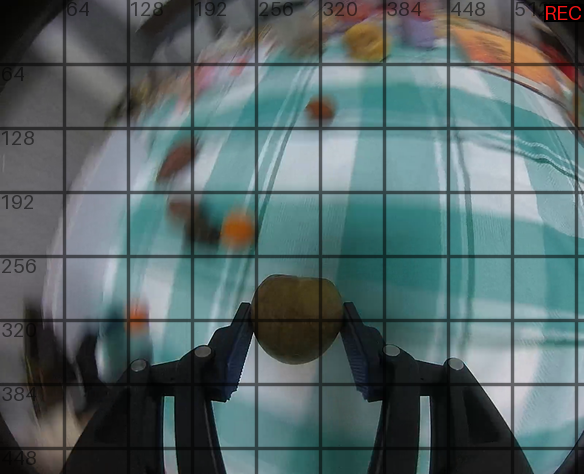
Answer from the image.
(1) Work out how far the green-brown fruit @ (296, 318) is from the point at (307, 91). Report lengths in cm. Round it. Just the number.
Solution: 28
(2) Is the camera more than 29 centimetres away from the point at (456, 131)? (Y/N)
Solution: N
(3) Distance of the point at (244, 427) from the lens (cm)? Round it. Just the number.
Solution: 14
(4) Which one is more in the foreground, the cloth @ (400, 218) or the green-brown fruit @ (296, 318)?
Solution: green-brown fruit
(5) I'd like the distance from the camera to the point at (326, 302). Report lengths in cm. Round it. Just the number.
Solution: 10
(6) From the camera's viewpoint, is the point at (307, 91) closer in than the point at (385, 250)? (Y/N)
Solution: N
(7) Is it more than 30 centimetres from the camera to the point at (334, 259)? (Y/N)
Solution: N
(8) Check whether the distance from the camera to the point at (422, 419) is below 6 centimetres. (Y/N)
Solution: N
